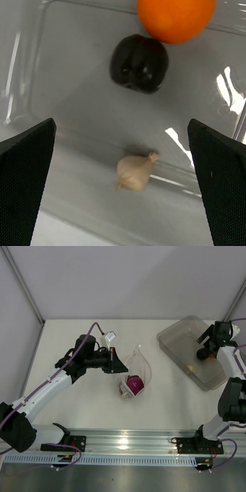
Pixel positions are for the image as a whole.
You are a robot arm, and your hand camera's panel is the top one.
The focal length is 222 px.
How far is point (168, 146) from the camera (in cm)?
28.7
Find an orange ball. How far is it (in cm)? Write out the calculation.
Position in the image: (176, 6)
Edge pixels: (137, 8), (214, 8)
Span in the image = 214 - 137 = 77 px
True span ~ 7.3 cm
Distance from the camera = focal length * true span / span in the image = 222 * 7.3 / 77 = 21.0 cm
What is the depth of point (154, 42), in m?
0.231
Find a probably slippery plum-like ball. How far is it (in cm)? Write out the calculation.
Position in the image: (140, 63)
Edge pixels: (112, 54), (166, 72)
Span in the image = sqrt((166 - 112)**2 + (72 - 54)**2) = 57 px
True span ~ 6.1 cm
Distance from the camera = focal length * true span / span in the image = 222 * 6.1 / 57 = 23.8 cm
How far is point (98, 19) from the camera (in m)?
0.291
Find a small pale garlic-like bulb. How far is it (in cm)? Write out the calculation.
Position in the image: (135, 172)
Edge pixels: (116, 166), (151, 172)
Span in the image = sqrt((151 - 116)**2 + (172 - 166)**2) = 36 px
True span ~ 4.2 cm
Distance from the camera = focal length * true span / span in the image = 222 * 4.2 / 36 = 25.9 cm
